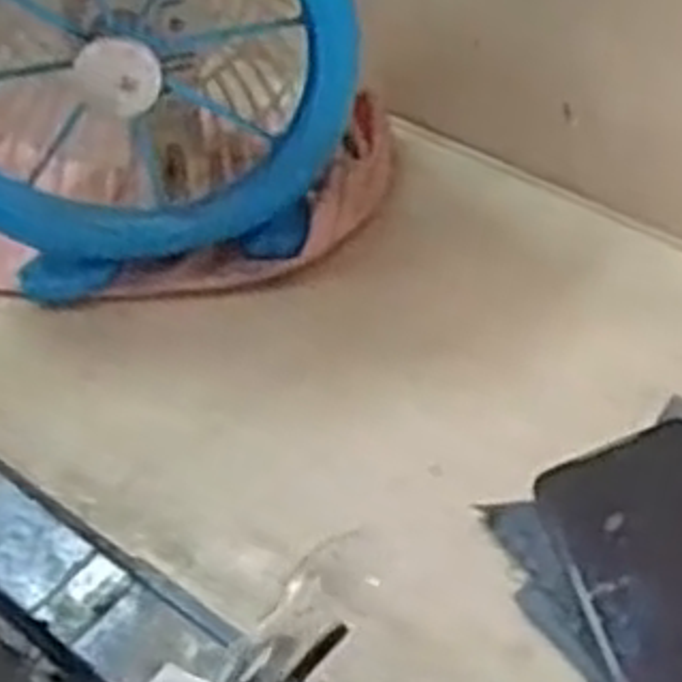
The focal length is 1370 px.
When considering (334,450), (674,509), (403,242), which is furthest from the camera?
(403,242)

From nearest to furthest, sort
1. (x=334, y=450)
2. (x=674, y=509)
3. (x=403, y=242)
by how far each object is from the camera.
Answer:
(x=674, y=509) → (x=334, y=450) → (x=403, y=242)

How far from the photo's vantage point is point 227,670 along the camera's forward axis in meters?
0.39

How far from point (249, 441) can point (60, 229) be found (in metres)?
0.18

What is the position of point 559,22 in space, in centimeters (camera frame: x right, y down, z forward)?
(11.0, -16.0, 67.5)

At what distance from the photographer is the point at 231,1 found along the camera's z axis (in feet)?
2.48

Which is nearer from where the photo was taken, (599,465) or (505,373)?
(599,465)

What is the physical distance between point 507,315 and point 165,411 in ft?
0.58

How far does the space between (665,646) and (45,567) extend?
248 mm

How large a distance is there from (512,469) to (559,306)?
10.4 cm

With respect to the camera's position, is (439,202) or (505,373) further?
(439,202)

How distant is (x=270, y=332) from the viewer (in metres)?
0.69

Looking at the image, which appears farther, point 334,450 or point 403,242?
point 403,242

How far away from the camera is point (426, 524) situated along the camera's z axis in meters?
0.62

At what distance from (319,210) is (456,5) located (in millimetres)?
130

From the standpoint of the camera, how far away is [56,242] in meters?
0.75

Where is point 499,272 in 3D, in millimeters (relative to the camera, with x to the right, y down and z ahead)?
(83, -36, 711)

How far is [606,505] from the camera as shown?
581 millimetres

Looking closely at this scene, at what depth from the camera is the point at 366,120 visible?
0.76 meters

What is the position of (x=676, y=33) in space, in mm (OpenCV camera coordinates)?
(160, -147, 636)

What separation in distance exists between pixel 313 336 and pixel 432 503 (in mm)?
117

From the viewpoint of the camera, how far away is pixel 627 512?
57.4 centimetres

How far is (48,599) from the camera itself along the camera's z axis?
16.47 inches
